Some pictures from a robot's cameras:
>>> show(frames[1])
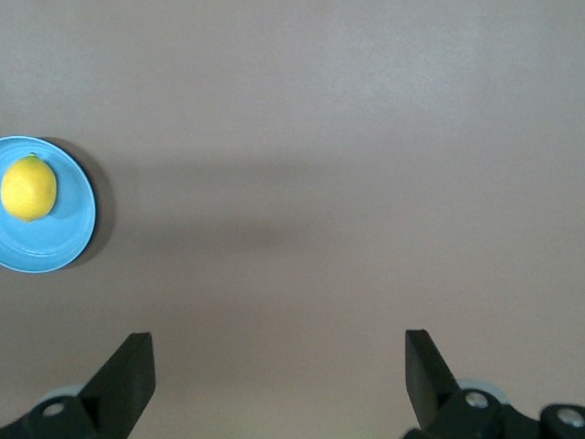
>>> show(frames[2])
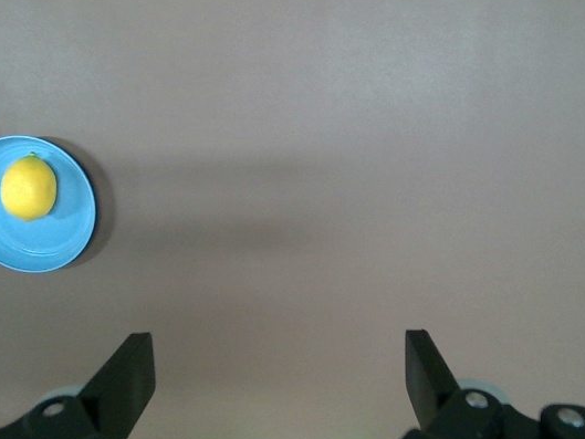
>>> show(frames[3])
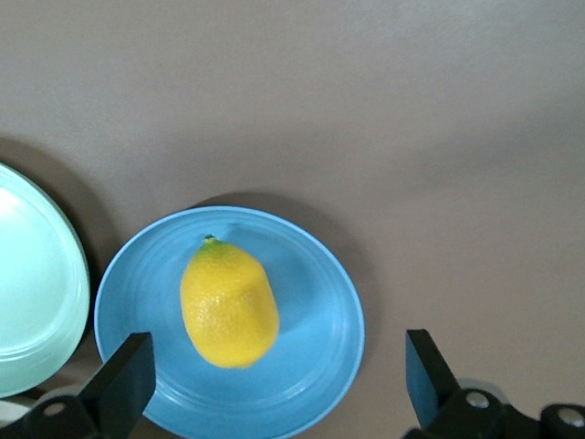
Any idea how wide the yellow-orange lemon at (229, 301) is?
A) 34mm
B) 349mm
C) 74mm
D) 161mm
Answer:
C
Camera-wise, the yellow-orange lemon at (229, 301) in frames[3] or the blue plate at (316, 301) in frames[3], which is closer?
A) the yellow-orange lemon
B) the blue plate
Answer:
A
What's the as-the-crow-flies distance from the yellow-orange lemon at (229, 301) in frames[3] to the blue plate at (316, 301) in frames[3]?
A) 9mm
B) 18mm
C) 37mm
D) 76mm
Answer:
D
